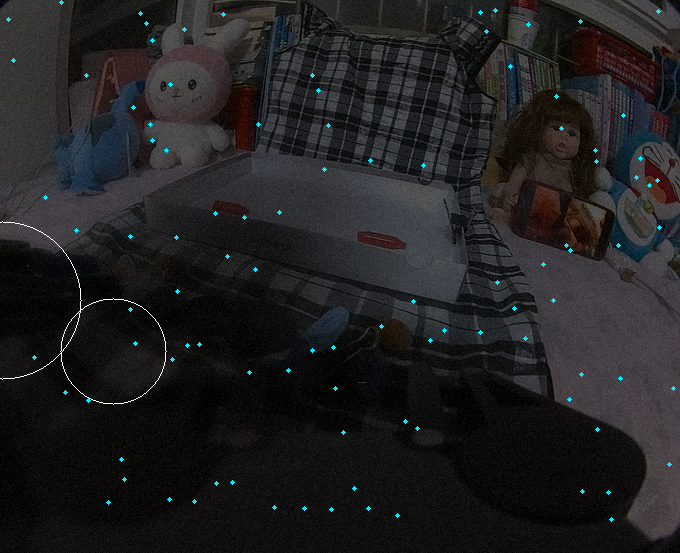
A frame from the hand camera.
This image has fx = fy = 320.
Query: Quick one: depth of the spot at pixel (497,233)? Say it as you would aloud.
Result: Thirty-five centimetres.
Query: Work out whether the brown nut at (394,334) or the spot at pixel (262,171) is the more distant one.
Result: The spot at pixel (262,171).
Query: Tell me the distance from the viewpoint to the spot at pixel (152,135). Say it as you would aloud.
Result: Forty-eight centimetres.
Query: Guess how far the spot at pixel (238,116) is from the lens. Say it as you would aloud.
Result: Fifty-six centimetres.
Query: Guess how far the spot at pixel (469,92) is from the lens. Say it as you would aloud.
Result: Forty-three centimetres.
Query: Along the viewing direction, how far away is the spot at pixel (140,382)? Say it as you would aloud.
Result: Fourteen centimetres.
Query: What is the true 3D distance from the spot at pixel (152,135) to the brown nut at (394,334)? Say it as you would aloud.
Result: Fifty-seven centimetres.
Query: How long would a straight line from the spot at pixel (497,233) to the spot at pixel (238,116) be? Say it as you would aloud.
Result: Fifty-two centimetres.
